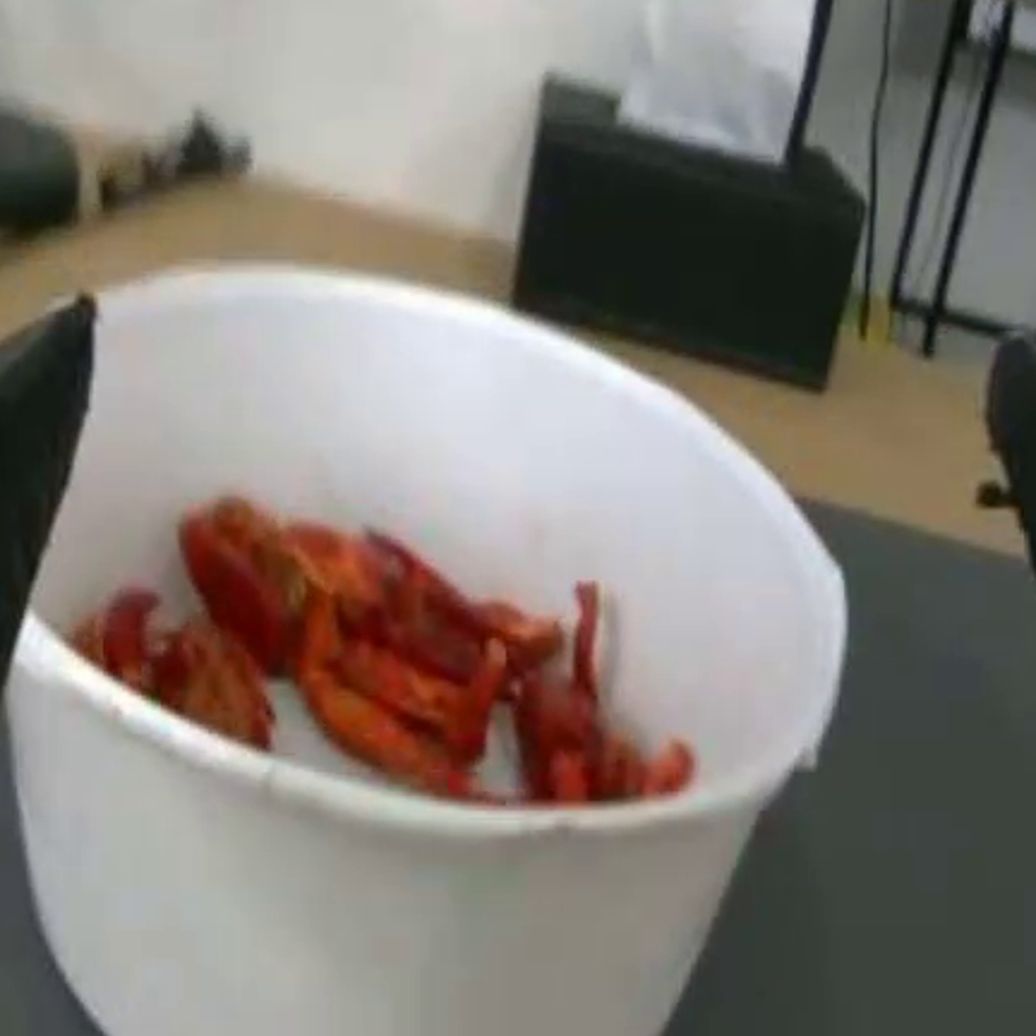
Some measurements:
(1) Determine whether the white round bowl at (x=308, y=941) or the black tissue box at (x=660, y=241) is closer to the camera.
Solution: The white round bowl
(2) How much does the black tissue box at (x=660, y=241) measure along its longest side?
Solution: 199 millimeters
(3) So how far is the white round bowl at (x=308, y=941) from the black tissue box at (x=660, y=241)?
Solution: 521 millimeters
